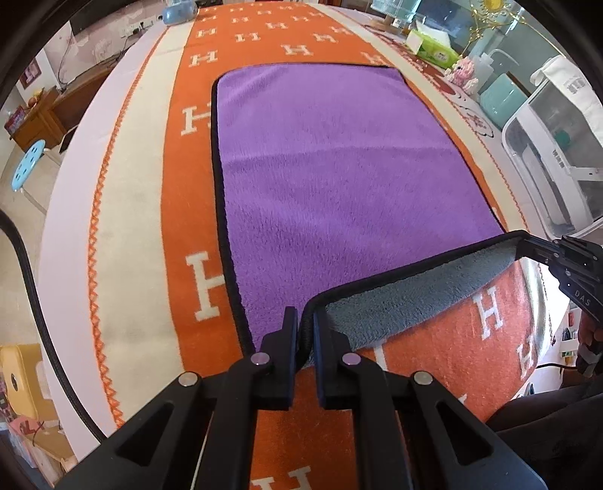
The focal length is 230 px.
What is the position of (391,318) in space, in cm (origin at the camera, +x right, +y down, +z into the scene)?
(5.9, 4.1, 13.6)

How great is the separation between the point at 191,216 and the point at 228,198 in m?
0.031

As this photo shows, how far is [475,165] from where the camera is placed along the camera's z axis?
9.22 inches

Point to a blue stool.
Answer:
[28, 162]

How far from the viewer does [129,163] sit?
0.167m

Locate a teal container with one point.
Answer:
(501, 102)

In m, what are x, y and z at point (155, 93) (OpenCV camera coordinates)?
(-0.189, -0.211, 0.202)

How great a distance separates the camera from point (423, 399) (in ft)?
0.165

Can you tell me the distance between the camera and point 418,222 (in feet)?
0.591

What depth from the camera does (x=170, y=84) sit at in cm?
21.0

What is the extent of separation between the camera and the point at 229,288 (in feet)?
0.481

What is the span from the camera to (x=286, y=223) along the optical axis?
0.526ft

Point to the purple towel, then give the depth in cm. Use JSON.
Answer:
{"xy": [339, 181], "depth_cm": 18.1}

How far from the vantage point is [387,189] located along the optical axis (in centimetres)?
18.6

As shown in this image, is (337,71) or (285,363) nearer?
(285,363)

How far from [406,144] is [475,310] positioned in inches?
7.24

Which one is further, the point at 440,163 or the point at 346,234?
the point at 440,163

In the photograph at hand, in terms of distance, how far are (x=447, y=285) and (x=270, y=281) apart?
0.418 ft

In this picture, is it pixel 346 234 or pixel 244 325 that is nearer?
pixel 244 325

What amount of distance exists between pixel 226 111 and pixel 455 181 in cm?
25.7
